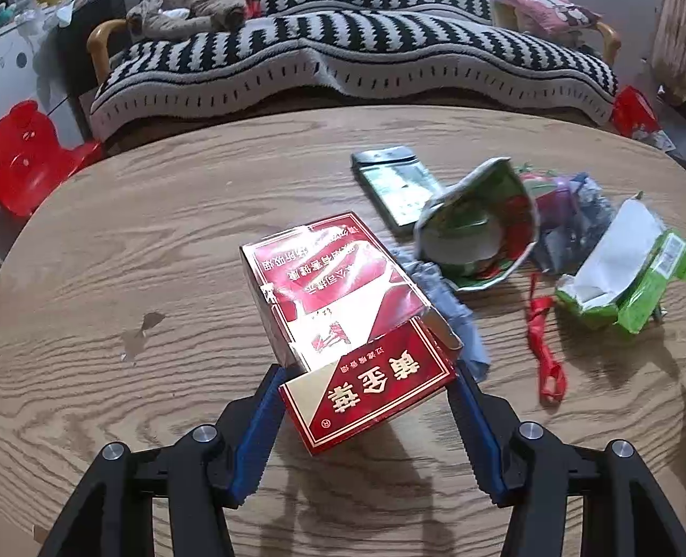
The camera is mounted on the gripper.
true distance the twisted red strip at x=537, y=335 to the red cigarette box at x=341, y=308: 13.5 cm
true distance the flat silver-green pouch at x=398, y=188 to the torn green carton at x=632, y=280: 18.9 cm
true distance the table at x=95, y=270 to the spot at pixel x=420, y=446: 28.7 cm
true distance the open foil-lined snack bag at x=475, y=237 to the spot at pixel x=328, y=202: 12.3 cm
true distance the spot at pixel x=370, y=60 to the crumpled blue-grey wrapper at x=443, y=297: 73.0 cm
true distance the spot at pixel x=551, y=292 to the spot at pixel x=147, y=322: 28.7 cm
